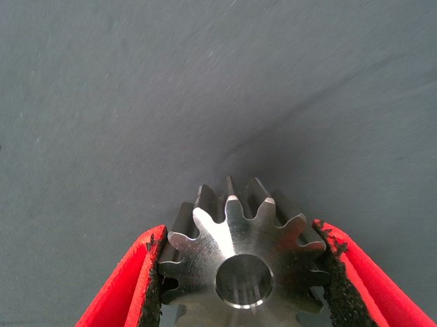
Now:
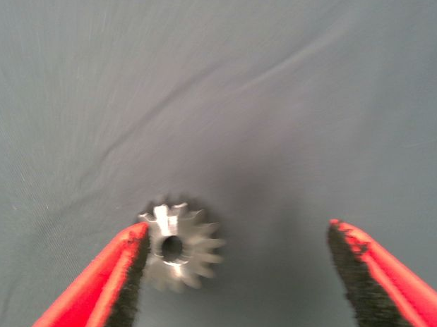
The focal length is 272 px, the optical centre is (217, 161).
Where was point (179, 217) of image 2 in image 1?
moved
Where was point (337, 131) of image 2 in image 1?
out of view
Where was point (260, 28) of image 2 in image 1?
out of view
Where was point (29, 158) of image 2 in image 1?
[133, 155]
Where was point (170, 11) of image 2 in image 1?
out of view
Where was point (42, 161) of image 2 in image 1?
[147, 159]
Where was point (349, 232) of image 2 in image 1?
on the gripper
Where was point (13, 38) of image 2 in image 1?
[130, 8]
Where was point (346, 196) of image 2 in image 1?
out of view
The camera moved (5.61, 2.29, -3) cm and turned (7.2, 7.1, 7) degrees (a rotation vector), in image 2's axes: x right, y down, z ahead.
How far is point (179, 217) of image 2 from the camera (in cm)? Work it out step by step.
Match in image 1: it moved, so can't triangulate
Depth ≈ 16.6 cm
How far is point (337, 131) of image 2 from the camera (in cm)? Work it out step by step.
Match in image 1: out of view, so can't triangulate
Depth ≈ 18.7 cm
